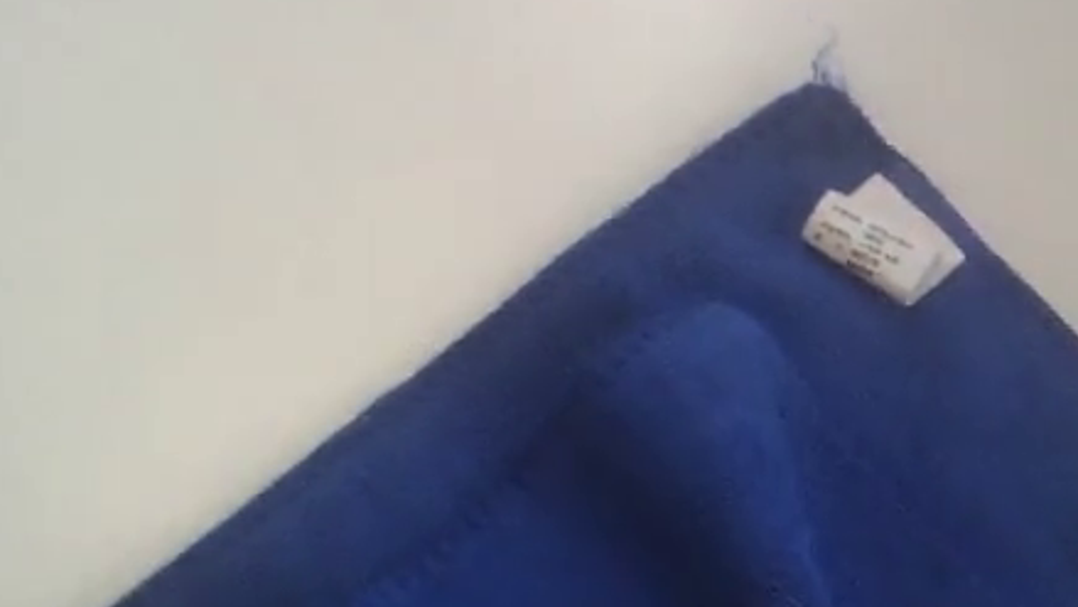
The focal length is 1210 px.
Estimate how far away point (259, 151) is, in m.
0.274
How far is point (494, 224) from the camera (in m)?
0.261
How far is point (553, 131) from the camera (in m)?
0.265
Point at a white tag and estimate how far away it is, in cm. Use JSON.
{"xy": [890, 254], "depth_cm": 24.8}
